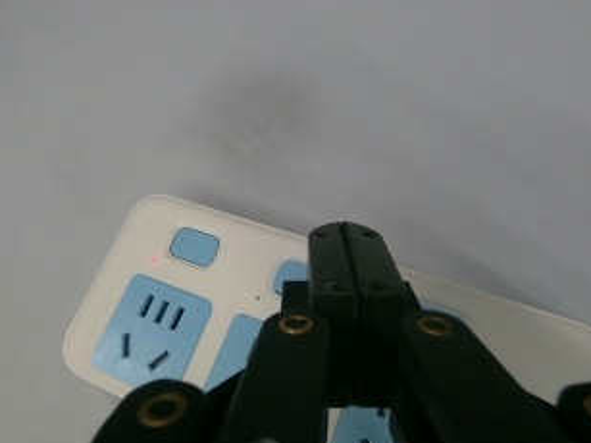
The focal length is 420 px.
Checking: how far is the surface at [305, 339] from my camera right now?
Options: 67 millimeters | 170 millimeters | 107 millimeters
Answer: 67 millimeters
Guess how far the surface at [172, 114] is from the lens.
Options: 49 millimeters | 212 millimeters | 130 millimeters | 80 millimeters
Answer: 212 millimeters
what is the distance from camera to the surface at [158, 108] minus the distance to the surface at [114, 272]
Options: 64 millimeters | 110 millimeters | 37 millimeters
Answer: 64 millimeters
What's the distance from my viewpoint to the surface at [162, 112]?
Options: 818 millimeters | 418 millimeters | 213 millimeters
Answer: 213 millimeters
How far away does the surface at [79, 272] sit from the point where this was shot?
Options: 189 millimeters | 344 millimeters
Answer: 189 millimeters
How much distance lies between the surface at [114, 272] and the surface at [305, 339], point to point?
Options: 17 millimeters | 31 millimeters | 58 millimeters | 108 millimeters
Answer: 108 millimeters
Camera distance of the surface at [195, 185]?
Options: 193 millimeters | 124 millimeters
Answer: 193 millimeters
